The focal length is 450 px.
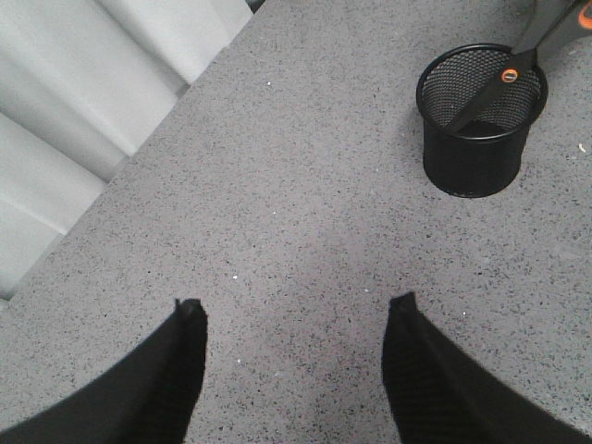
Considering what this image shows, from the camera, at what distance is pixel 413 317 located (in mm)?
101

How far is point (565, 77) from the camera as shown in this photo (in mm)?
426

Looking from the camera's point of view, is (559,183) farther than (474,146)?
Yes

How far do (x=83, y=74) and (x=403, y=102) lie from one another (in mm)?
304

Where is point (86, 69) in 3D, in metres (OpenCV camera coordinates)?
(-0.191, -0.122, 0.419)

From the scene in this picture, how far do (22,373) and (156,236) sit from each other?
172 mm

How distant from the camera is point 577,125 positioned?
1.319 feet

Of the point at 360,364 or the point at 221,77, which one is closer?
the point at 360,364

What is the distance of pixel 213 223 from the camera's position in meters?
0.450

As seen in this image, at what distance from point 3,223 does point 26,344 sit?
0.118m

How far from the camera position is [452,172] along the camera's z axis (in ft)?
1.190

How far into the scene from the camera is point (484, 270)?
366 millimetres

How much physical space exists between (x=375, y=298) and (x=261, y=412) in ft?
0.417

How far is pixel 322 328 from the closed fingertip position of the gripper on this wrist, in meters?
0.271

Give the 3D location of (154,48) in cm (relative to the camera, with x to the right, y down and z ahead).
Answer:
(-15.4, -16.7, 49.6)

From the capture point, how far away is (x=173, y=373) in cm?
8.5

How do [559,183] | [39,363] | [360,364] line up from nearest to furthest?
[360,364]
[559,183]
[39,363]

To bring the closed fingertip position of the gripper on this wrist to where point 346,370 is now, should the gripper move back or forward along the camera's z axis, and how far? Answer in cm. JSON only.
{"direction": "forward", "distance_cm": 24.2}

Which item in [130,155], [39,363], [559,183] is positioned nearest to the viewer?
[559,183]

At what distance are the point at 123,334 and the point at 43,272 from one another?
12.6 cm

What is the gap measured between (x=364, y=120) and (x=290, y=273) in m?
0.173

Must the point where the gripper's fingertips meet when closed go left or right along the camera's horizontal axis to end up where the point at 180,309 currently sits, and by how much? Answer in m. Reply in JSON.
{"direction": "left", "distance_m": 0.025}

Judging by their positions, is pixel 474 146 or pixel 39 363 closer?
pixel 474 146

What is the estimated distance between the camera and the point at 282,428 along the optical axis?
1.150 ft

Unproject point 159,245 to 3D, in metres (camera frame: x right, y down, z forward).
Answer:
(-0.136, 0.041, 0.454)

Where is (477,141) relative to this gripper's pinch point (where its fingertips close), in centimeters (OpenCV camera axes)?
(12.3, -7.5, 19.5)

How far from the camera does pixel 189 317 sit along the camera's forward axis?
9.8 centimetres
